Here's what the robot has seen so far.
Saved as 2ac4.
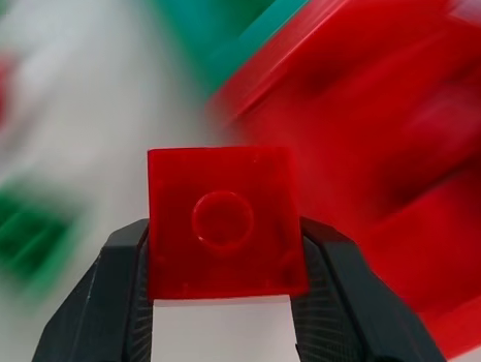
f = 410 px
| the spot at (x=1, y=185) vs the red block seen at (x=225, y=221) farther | spot at (x=1, y=185) |
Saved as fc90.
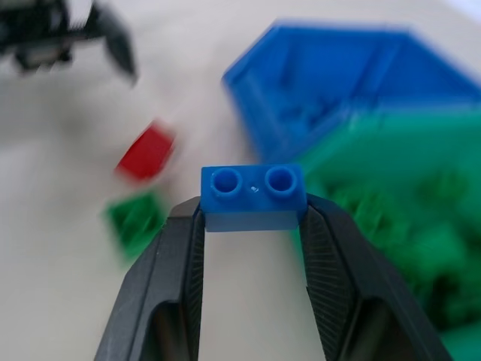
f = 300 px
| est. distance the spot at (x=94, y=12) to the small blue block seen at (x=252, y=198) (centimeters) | 20.1 |
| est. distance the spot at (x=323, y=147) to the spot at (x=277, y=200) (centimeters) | 8.3 |
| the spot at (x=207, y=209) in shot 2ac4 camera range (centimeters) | 8.5 |
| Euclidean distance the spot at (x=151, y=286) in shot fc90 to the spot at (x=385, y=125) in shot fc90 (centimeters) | 14.5 |
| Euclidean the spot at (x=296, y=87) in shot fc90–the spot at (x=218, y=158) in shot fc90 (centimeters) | 10.5 |
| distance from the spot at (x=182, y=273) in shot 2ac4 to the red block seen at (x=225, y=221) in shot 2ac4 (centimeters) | 1.4 |
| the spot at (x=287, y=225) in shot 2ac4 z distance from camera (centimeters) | 8.5 |
